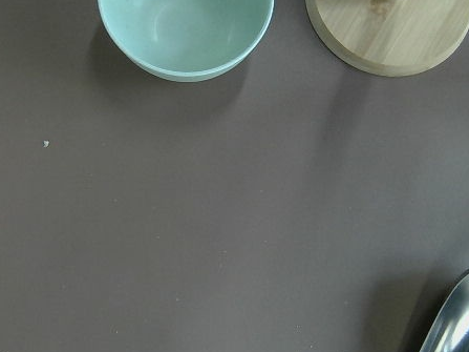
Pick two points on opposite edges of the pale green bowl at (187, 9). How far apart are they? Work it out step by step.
Physical size ≈ 12.8 cm
Opposite edges: (101, 14), (271, 14)
Apparent size = 271 - 101 = 170 px
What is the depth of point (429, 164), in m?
0.414
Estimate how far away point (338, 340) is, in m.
0.389
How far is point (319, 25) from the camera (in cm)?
42.4
